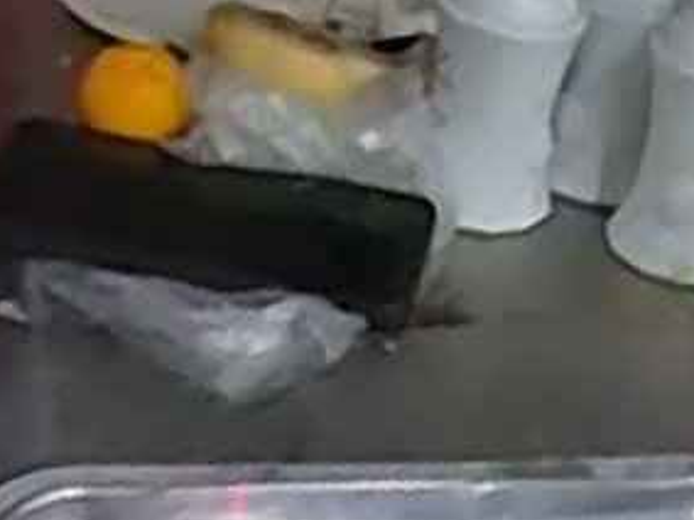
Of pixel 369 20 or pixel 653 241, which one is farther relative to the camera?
pixel 369 20

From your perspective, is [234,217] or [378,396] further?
[234,217]

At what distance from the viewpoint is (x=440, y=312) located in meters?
0.687

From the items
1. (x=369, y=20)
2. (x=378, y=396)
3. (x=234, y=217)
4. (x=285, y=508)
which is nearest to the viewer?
(x=285, y=508)

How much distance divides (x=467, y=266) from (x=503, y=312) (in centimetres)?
2.6

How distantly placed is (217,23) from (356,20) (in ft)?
0.369

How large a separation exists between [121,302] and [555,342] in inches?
6.00

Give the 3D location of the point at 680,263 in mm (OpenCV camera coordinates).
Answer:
(124, 1, 733)

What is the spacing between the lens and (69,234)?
2.288 ft

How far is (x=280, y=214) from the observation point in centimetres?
71.2

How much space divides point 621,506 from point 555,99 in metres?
0.219

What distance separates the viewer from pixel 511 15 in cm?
72.2

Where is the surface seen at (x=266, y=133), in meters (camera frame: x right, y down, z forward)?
(-0.030, -0.048, 0.734)

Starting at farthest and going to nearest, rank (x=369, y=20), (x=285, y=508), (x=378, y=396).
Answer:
(x=369, y=20), (x=378, y=396), (x=285, y=508)

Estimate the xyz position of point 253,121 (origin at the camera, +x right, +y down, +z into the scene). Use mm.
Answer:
(-35, -52, 737)

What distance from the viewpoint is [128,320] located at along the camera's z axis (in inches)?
25.91

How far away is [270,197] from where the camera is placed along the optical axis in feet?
2.363

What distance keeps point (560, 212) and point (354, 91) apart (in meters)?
0.096

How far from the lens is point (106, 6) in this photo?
90.2 centimetres

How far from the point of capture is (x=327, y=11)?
0.895 m

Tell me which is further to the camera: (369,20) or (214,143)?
(369,20)

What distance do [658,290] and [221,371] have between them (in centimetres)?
19.1

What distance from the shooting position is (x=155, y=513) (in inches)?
21.98
